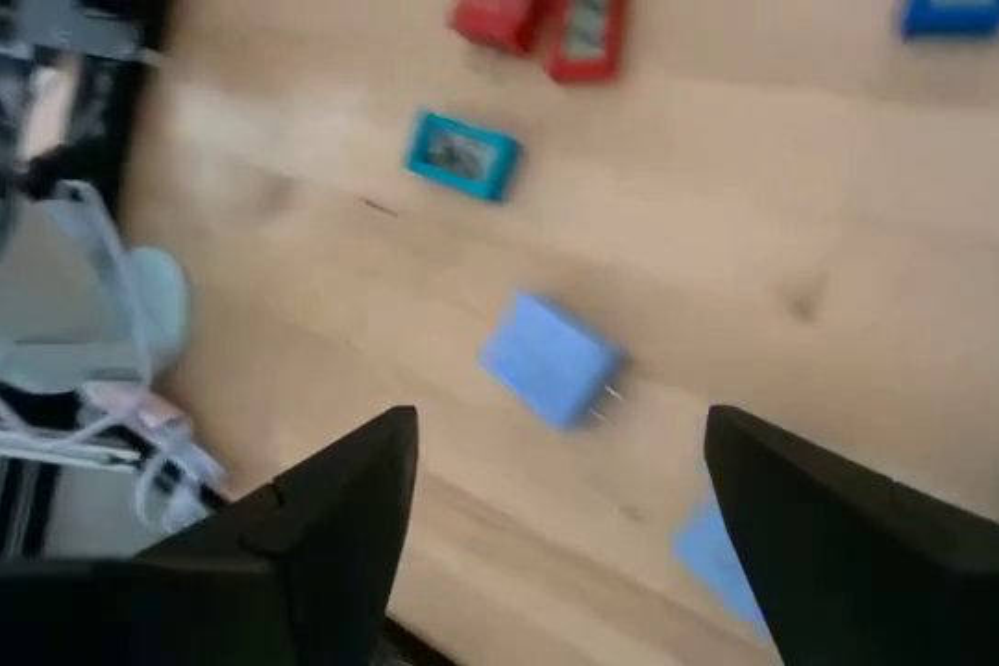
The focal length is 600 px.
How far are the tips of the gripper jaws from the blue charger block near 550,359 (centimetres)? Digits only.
17.2
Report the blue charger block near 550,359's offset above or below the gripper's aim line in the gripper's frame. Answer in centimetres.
down: 5.7
